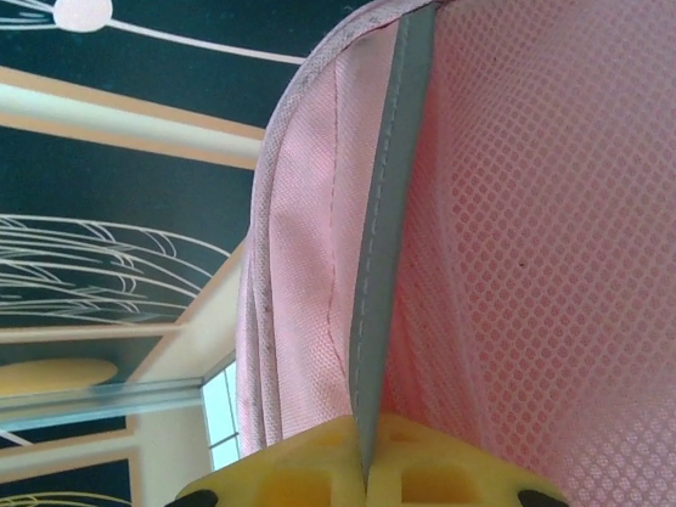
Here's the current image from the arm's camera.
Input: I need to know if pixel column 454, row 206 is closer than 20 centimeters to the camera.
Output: Yes
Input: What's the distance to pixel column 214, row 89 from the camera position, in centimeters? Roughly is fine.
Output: Approximately 28 centimeters
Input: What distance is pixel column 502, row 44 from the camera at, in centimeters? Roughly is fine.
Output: Approximately 12 centimeters
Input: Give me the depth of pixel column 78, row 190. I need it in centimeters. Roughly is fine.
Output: Approximately 33 centimeters
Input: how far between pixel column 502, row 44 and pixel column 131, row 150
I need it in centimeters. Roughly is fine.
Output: Approximately 26 centimeters
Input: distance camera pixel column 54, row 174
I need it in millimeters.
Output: Approximately 314 millimeters
